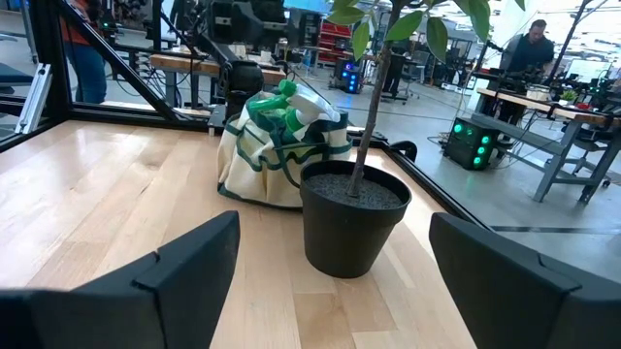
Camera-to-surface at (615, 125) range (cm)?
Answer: 263.5
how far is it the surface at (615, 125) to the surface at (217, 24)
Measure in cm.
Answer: 346.8
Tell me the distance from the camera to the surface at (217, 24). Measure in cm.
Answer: 49.6
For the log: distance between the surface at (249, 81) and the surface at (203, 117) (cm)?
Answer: 14.9
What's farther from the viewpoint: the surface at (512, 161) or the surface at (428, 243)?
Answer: surface at (512, 161)
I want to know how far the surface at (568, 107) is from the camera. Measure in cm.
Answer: 254.4
